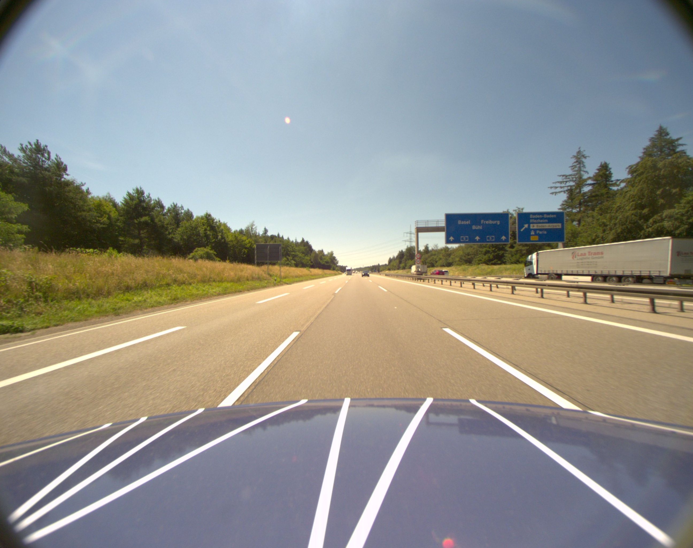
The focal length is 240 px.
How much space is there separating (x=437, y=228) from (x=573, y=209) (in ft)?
179

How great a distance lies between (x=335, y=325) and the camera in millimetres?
7497

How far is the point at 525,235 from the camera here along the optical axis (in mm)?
35107

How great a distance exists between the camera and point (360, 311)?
10.0m

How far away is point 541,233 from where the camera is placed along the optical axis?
35003 mm

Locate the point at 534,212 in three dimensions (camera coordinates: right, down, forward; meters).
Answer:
(26.79, -9.23, 35.03)

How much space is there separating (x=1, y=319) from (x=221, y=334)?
7.64 m

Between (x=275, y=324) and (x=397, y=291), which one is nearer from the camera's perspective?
(x=275, y=324)

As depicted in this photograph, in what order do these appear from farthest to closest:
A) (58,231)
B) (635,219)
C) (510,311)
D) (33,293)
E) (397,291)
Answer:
(635,219)
(58,231)
(397,291)
(33,293)
(510,311)

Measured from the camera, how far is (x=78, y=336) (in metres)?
7.49

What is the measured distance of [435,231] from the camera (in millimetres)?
36045

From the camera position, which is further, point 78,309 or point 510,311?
point 78,309

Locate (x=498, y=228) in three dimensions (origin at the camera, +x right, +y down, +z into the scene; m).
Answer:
(21.85, -7.02, 35.23)

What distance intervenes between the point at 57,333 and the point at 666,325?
17.5 meters

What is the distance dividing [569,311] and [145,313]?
57.0 ft

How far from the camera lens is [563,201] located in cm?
7880

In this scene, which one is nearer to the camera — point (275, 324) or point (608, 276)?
point (275, 324)

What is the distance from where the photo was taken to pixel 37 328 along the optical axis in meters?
8.00

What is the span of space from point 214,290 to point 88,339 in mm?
12345

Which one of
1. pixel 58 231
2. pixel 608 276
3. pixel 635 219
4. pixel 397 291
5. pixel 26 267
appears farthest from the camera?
pixel 635 219

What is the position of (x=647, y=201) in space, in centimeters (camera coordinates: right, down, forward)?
(4678, -1175, 3803)

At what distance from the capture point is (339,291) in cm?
2008

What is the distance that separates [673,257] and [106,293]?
121 feet
